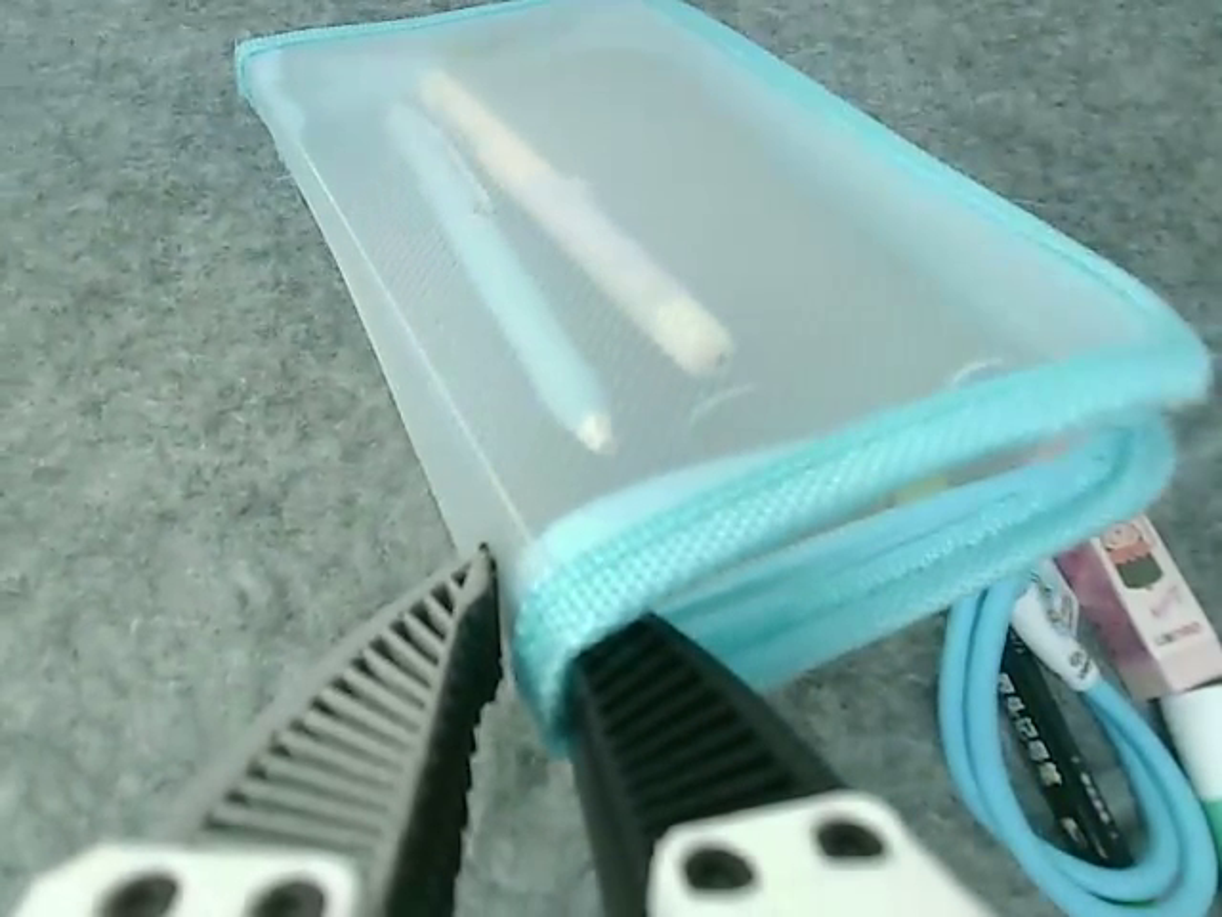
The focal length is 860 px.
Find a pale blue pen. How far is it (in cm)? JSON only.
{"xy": [566, 386], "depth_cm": 19.5}
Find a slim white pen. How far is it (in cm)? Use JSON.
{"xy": [613, 258], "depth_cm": 21.8}
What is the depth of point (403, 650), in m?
0.102
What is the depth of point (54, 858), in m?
0.172
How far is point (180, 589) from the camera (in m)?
0.195
